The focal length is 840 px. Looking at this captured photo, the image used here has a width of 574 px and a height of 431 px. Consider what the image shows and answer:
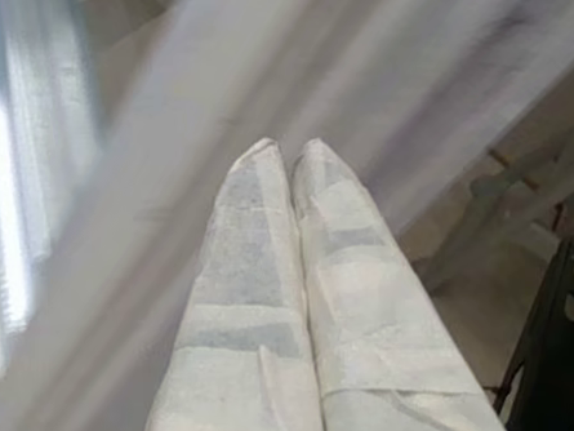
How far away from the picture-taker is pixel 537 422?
20.59 inches

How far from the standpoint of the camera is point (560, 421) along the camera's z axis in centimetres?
53.5

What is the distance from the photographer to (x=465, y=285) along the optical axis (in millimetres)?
1942

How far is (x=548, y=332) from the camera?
22.78 inches

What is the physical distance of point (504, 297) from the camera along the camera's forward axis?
198.9 centimetres

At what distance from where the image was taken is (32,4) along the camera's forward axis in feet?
1.09
